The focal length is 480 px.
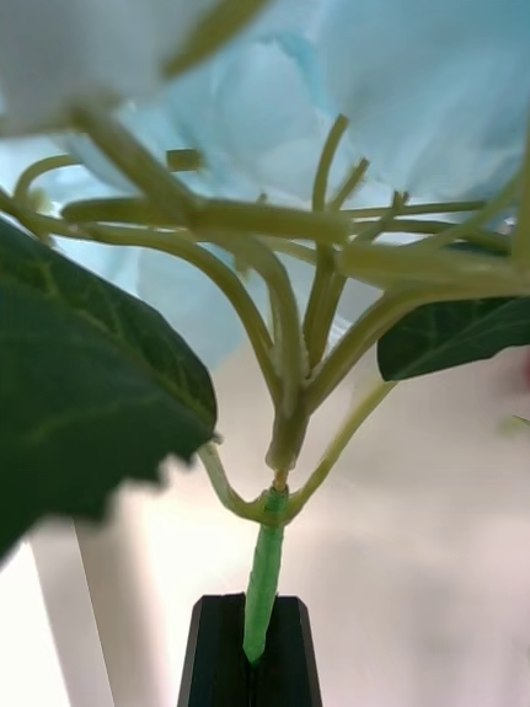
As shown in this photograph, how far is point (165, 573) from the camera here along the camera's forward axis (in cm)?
17.9

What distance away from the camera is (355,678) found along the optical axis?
0.610 feet

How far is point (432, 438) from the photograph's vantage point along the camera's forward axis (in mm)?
165

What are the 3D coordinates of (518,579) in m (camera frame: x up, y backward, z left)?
(-0.083, -0.175, -0.093)

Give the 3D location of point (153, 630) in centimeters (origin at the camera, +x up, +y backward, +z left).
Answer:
(-10.9, -18.4, 4.4)

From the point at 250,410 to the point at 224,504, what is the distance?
0.121 ft

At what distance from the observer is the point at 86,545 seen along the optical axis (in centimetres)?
17.6

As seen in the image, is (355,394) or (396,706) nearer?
(355,394)

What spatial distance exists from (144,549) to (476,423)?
0.417ft

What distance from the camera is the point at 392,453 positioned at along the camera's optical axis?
0.166 meters

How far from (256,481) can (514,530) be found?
0.094 metres

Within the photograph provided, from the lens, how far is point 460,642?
18.1 centimetres

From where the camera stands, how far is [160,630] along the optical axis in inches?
7.25

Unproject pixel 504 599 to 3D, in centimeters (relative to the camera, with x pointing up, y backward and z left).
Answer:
(-9.1, -17.7, -8.9)

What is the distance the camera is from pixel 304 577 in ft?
0.581

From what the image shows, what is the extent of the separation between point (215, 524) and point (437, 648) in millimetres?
99

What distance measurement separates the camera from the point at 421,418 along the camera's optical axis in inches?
6.43

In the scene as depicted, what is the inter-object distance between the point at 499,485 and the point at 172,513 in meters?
0.116
